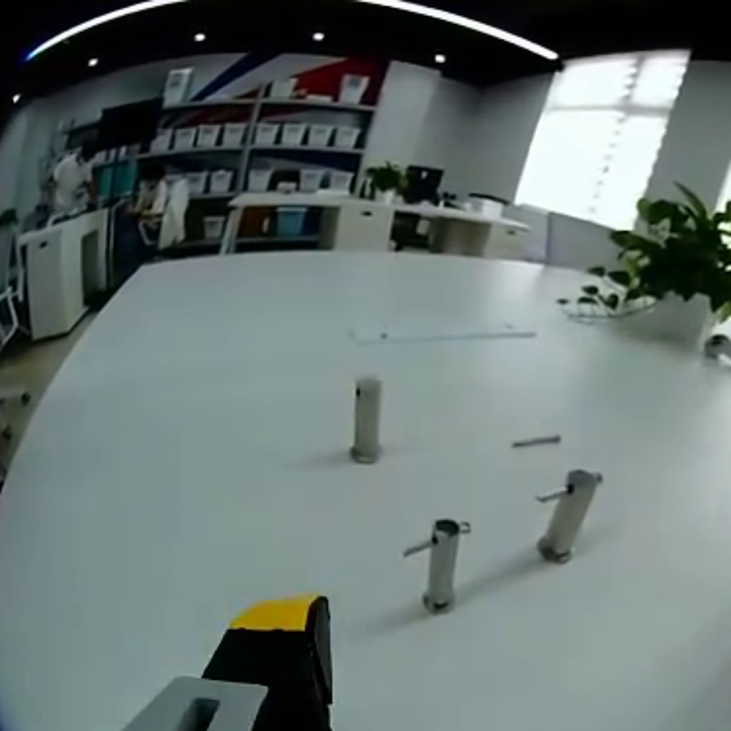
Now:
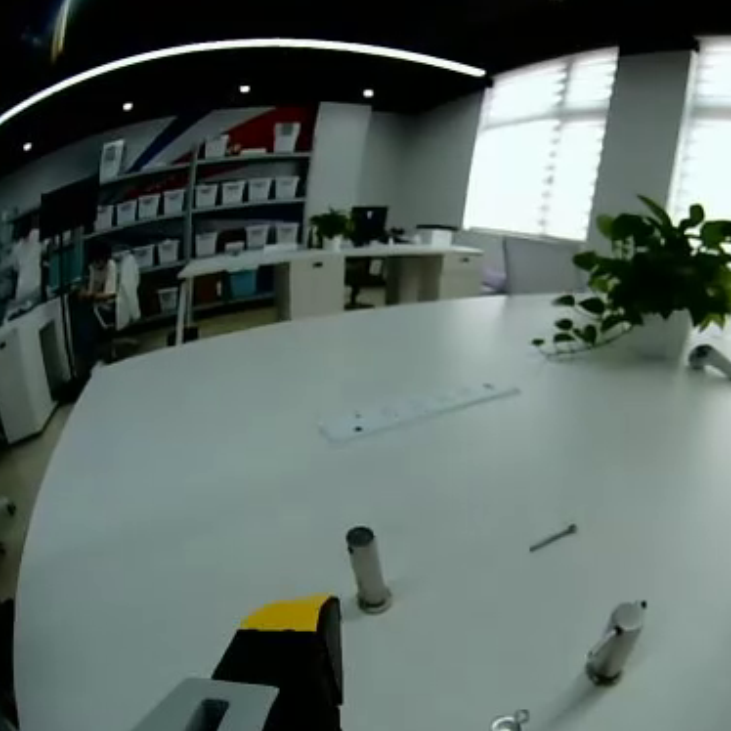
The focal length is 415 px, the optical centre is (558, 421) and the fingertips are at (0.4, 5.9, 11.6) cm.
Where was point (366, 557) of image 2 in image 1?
[369, 410]
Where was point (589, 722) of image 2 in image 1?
[530, 584]
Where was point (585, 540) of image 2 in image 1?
[566, 452]
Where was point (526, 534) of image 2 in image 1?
[512, 436]
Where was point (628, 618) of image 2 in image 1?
[582, 484]
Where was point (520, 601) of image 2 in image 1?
[494, 480]
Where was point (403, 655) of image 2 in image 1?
[378, 496]
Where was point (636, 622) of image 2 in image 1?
[589, 489]
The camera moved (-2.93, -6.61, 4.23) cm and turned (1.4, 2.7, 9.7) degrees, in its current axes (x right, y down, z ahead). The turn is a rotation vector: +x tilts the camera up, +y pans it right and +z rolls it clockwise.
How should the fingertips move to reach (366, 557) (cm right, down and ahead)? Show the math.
In image 1: (369, 410)
Lens distortion: too large to triangulate
Depth ≈ 22.6 cm
Right of the camera ≈ -11.8 cm
Down from the camera ≈ 8.4 cm
Offset = (right, down, depth) - fingertips = (-11.8, 8.4, 22.6) - (0.4, 5.9, 11.6) = (-12.2, 2.5, 11.0) cm
If I closed now, would that point be between the fingertips? no
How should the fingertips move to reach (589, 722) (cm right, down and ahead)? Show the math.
In image 1: (530, 584)
Lens distortion: too large to triangulate
Depth ≈ 20.0 cm
Right of the camera ≈ 1.8 cm
Down from the camera ≈ 17.9 cm
Offset = (right, down, depth) - fingertips = (1.8, 17.9, 20.0) - (0.4, 5.9, 11.6) = (1.4, 12.0, 8.4) cm
If I closed now, would that point be between the fingertips? no
